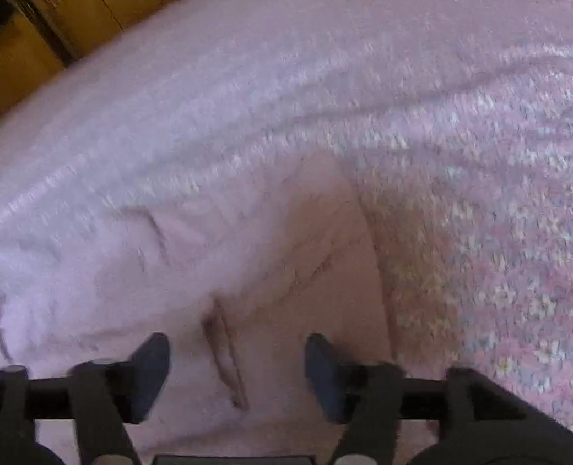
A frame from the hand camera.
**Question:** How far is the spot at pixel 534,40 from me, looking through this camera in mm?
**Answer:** 284

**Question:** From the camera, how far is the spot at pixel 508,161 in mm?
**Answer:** 215

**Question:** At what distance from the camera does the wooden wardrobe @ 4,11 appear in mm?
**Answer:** 2071

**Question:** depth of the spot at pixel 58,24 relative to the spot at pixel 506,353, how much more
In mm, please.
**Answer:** 2092

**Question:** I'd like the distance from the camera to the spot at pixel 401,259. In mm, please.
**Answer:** 201

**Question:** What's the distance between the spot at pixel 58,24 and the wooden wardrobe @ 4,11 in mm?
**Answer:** 456

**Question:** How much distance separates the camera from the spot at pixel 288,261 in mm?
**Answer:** 219

